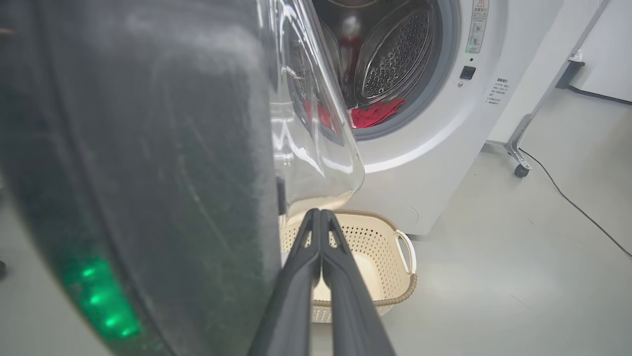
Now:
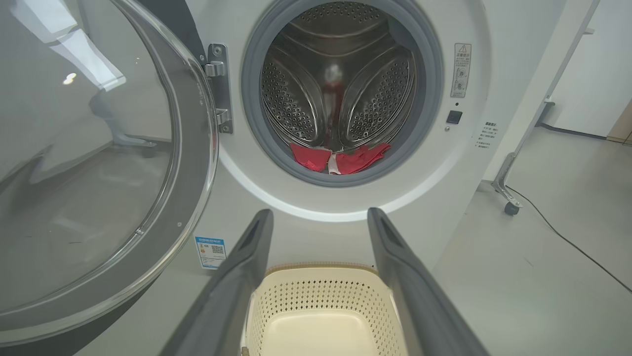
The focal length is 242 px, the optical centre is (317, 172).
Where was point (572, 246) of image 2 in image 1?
[578, 208]
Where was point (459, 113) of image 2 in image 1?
[472, 69]
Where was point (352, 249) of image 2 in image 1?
[363, 200]
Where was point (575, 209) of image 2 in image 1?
[587, 174]
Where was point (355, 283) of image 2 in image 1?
[365, 229]
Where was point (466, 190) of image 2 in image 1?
[474, 145]
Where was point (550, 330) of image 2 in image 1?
[543, 278]
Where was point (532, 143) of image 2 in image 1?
[554, 106]
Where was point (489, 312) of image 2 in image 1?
[486, 260]
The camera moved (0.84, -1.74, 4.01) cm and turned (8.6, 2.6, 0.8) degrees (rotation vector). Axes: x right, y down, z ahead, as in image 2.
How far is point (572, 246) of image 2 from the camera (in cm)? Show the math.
In image 1: (578, 208)
Lens distortion: too large to triangulate
Depth by eye: about 83.4 cm
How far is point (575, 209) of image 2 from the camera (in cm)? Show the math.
In image 1: (587, 174)
Lens distortion: too large to triangulate
Depth by eye: about 107.0 cm
